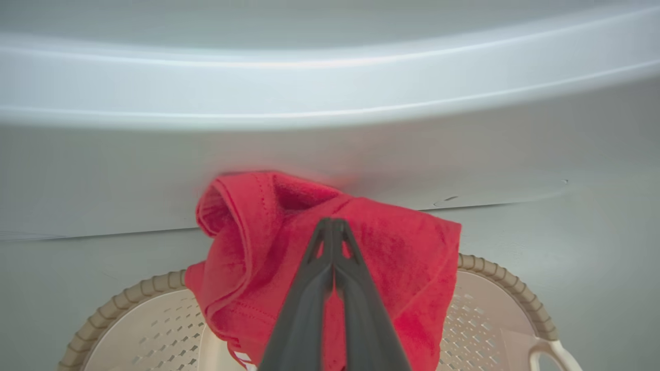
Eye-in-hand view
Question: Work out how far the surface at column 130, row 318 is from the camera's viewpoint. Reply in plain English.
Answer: The depth is 136 millimetres.

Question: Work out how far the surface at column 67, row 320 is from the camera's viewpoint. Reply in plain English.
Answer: That's 242 millimetres.

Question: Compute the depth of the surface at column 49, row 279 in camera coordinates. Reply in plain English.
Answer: About 242 millimetres from the camera.

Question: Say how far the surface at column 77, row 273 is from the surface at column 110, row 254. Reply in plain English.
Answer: Roughly 37 millimetres in a straight line.

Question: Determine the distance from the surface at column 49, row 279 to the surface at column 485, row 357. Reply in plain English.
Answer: Best guess: 411 millimetres.

